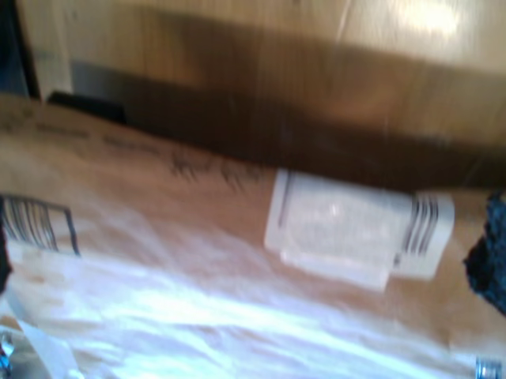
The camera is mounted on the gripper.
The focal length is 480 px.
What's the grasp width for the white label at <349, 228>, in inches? 1.7 inches.
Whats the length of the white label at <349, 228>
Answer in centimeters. 7.5 centimeters.
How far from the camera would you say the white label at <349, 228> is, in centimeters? 20.8 centimeters.
